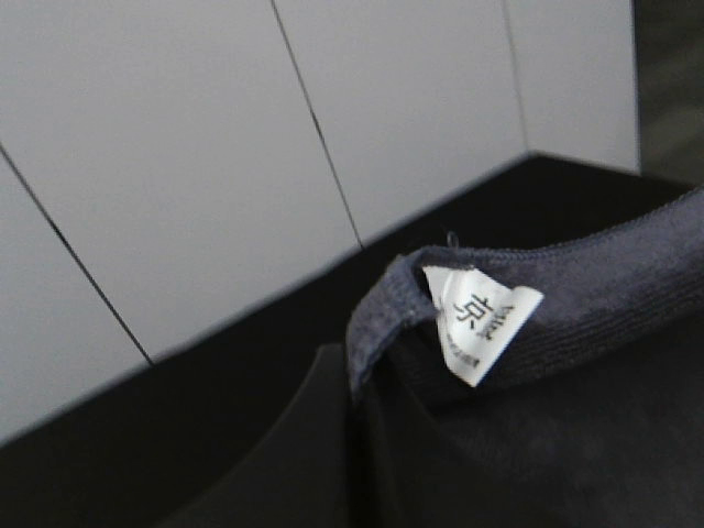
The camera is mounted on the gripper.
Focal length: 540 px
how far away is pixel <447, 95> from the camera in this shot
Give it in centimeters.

91.3 cm

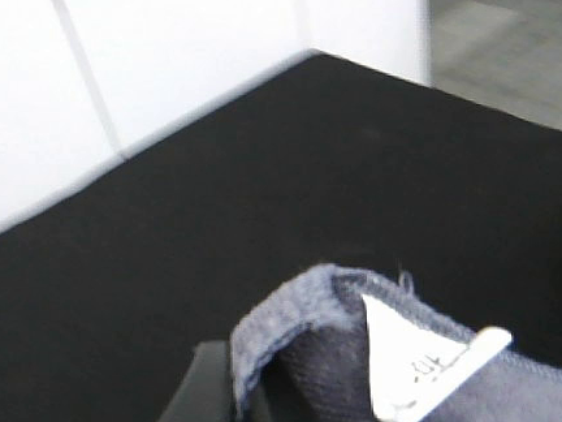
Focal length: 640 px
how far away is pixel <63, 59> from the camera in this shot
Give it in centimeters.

82.2 cm

